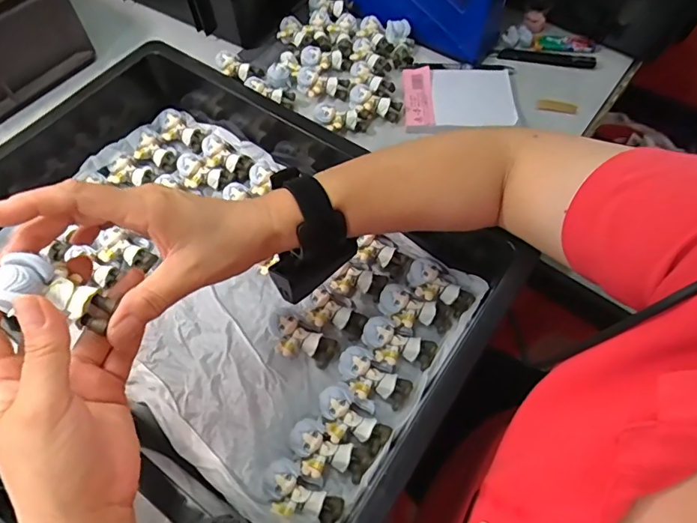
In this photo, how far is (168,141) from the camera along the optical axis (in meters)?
0.503

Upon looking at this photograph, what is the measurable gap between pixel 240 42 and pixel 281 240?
374mm

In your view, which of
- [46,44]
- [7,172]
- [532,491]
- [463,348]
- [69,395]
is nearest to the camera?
[69,395]

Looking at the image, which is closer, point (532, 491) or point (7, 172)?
point (532, 491)

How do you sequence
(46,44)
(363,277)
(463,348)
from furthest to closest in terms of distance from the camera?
(46,44), (363,277), (463,348)

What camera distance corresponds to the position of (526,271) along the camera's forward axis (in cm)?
35.1

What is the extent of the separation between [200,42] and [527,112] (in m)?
0.400

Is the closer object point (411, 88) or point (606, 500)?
point (606, 500)

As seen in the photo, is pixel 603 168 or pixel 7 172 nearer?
pixel 603 168

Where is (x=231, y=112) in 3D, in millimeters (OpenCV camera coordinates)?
(-132, -167, 529)

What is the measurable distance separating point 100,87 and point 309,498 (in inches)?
17.96

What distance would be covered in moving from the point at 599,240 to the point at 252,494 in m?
0.297

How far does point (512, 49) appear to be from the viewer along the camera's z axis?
1.693ft

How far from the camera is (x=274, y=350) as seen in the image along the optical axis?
0.403 m

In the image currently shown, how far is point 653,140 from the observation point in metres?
0.782

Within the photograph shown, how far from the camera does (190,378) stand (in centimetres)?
39.4

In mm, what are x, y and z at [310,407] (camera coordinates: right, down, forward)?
(-31, 119, 385)

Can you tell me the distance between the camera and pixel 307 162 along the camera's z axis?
0.476 m

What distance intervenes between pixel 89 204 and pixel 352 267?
23.1cm

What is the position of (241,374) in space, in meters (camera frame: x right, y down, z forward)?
(-0.090, 0.095, 0.396)

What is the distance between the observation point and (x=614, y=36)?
1.632ft

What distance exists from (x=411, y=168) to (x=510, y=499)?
215 millimetres

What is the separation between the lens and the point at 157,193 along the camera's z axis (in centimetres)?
26.8
